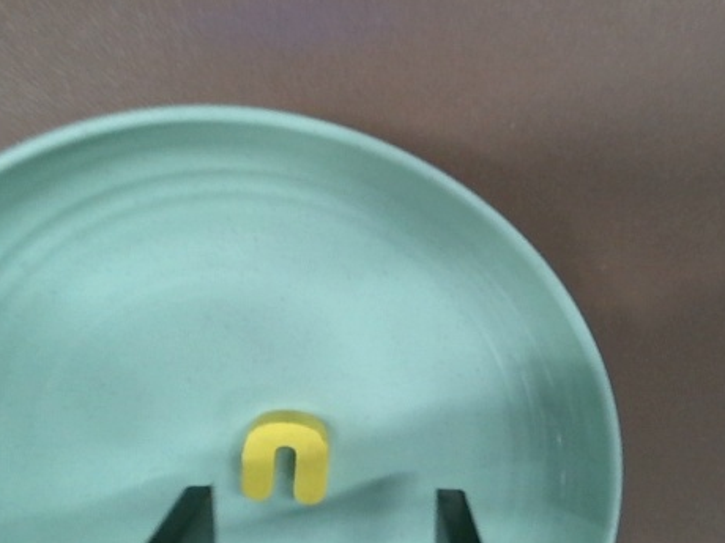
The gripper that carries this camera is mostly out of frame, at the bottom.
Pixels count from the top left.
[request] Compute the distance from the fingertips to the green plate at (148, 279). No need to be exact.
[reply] 80 mm
